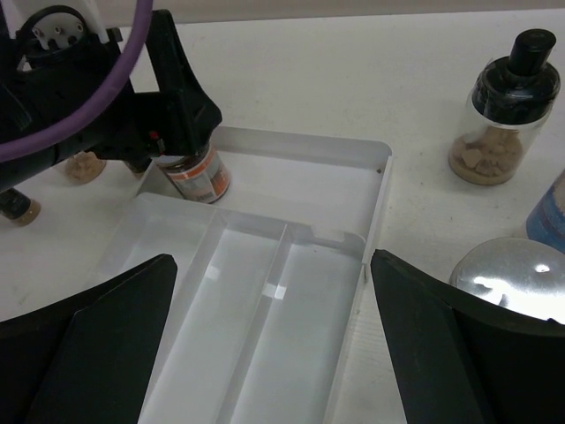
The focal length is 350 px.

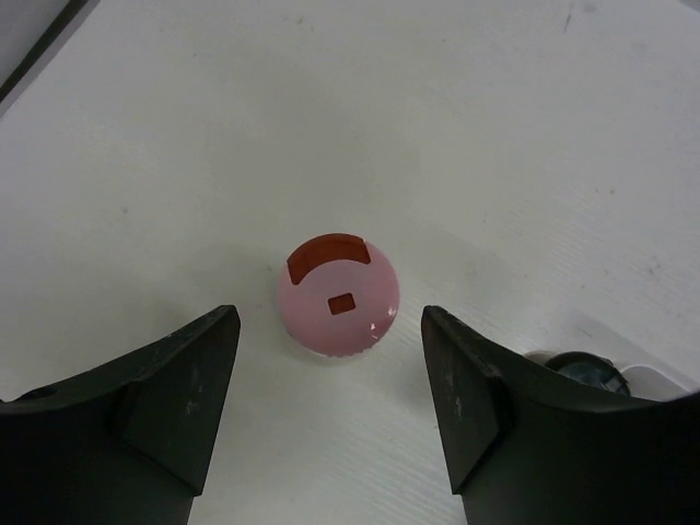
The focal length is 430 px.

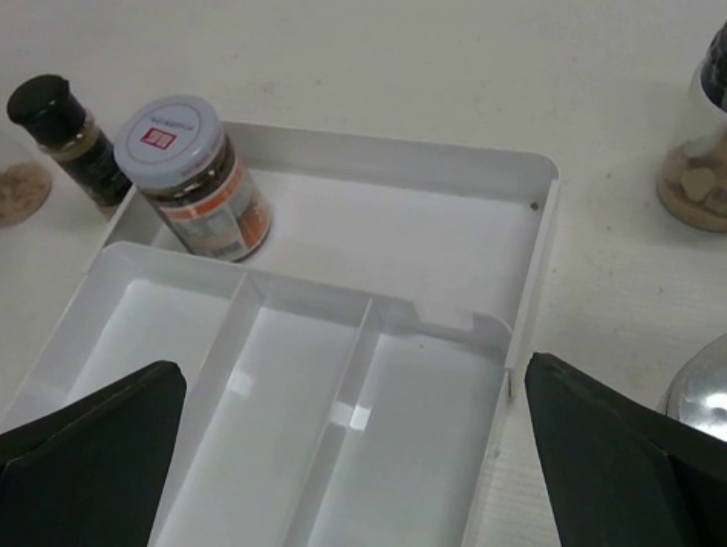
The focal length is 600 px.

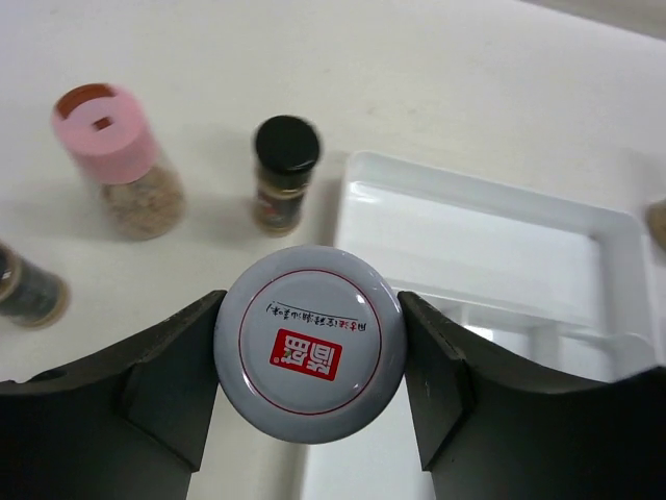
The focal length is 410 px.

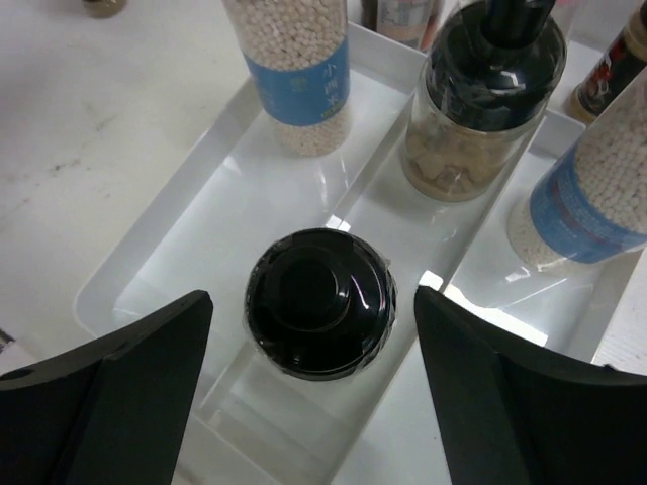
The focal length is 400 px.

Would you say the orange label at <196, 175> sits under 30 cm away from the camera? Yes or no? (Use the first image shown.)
no
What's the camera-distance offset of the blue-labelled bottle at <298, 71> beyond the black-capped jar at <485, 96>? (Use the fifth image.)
about 3.4 cm
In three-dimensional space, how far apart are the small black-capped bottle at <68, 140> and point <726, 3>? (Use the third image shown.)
about 46.8 cm
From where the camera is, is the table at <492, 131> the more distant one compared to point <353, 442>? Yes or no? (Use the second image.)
yes
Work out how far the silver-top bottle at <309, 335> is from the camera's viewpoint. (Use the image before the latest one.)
about 12.3 cm
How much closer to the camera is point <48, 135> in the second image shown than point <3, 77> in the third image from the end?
31.6 cm
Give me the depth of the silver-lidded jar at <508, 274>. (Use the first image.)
about 16.1 cm
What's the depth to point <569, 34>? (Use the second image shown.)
about 31.3 cm
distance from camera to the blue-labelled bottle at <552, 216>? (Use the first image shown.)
about 23.9 cm
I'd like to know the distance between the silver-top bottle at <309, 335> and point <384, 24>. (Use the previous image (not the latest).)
about 41.3 cm
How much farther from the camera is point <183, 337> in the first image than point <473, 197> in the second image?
4.6 cm
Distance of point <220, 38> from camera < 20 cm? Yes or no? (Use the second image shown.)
no
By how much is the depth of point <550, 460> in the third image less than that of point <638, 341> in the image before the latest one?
19.5 cm
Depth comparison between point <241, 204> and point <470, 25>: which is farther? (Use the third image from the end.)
point <470, 25>
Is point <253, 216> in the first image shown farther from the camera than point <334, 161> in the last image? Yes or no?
yes
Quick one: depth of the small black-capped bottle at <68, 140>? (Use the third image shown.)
about 38.6 cm
